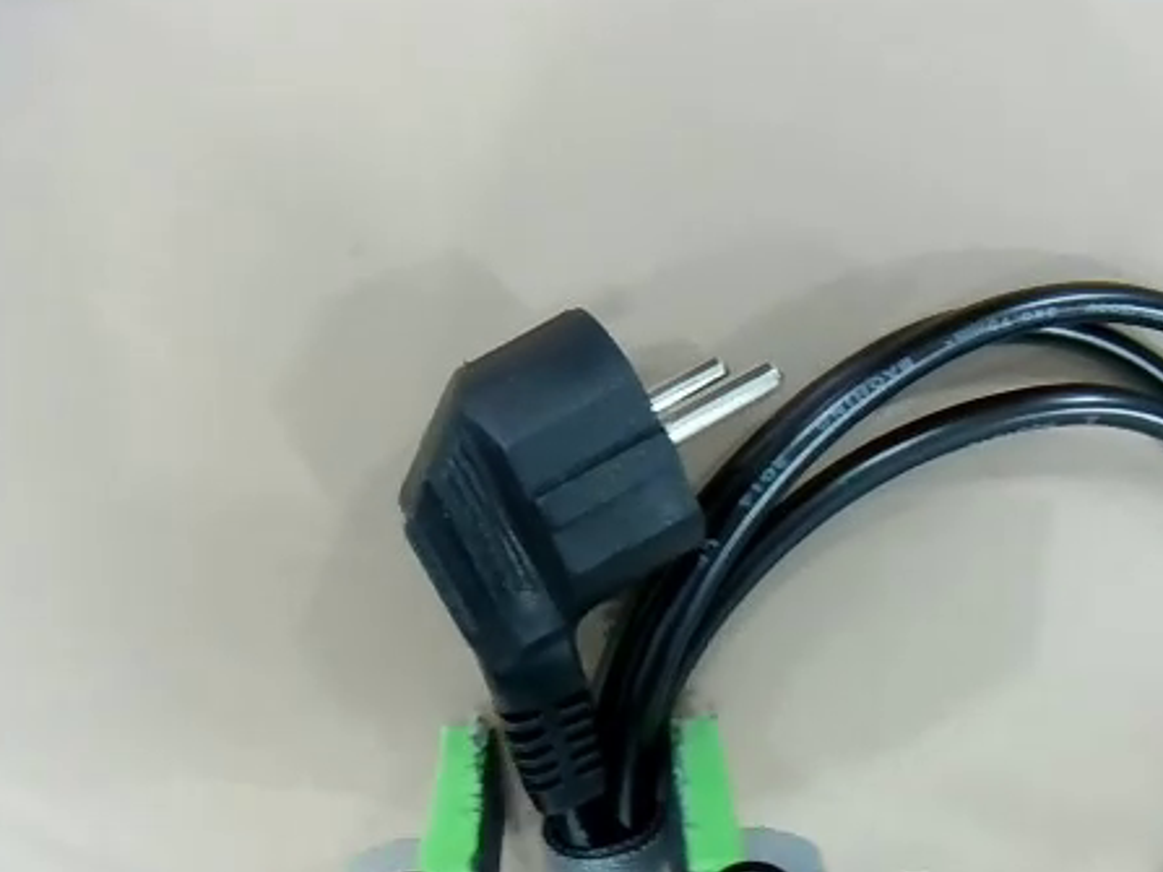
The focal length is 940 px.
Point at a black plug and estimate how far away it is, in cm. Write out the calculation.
Position in the image: (550, 495)
Opposite edges: (406, 482), (636, 581)
Size in the image = √((636 − 406)² + (581 − 482)²) = 250 px
True size ≈ 3.2 cm
Distance = focal length × true size / size in the image = 940 × 3.2 / 250 = 12.0 cm
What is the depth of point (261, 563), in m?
0.15
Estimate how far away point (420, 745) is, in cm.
15.5
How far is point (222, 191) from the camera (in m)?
0.14
